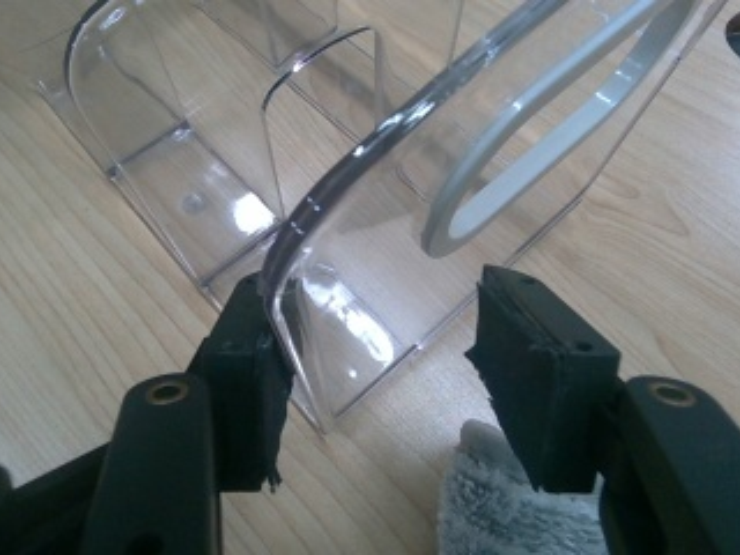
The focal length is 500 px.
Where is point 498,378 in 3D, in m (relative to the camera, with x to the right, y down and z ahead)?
(0.023, 0.018, 0.091)

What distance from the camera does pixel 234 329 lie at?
7.9 centimetres

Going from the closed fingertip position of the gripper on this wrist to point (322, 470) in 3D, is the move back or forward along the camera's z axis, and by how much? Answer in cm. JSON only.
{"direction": "forward", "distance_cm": 6.7}

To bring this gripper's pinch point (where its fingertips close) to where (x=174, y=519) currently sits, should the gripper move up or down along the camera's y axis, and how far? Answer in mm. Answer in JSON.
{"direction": "down", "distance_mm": 18}

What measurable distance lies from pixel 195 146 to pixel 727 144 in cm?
25.0

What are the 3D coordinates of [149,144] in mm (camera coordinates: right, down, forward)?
(-109, -66, 242)

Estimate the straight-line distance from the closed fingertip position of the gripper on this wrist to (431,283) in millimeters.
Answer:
101

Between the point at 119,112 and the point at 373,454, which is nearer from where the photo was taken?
the point at 373,454

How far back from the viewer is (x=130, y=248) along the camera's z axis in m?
0.217

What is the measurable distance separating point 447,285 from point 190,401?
0.509 feet

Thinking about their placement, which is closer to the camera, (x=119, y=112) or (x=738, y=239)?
(x=738, y=239)

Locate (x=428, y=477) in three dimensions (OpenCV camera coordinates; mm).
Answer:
(21, 71, 179)

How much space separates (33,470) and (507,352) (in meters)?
0.184

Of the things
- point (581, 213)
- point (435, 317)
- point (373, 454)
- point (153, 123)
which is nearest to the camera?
point (373, 454)

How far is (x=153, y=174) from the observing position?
0.768 feet

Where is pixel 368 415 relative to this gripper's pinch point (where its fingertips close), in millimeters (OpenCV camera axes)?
(-3, 45, 76)

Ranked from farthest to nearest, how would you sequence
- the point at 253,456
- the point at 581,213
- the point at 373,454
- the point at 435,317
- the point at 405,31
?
1. the point at 405,31
2. the point at 581,213
3. the point at 435,317
4. the point at 373,454
5. the point at 253,456

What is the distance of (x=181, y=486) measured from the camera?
53mm

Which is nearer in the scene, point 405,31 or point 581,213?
point 581,213

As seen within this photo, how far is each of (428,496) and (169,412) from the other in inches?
5.33

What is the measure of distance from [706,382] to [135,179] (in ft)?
0.839

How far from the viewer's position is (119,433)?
60 mm

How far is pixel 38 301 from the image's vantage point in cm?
20.7

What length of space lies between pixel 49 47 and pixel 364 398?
0.263 m

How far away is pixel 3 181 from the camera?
0.764 feet

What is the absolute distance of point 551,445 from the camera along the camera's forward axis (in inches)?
3.00

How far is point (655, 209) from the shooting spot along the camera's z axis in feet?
0.742
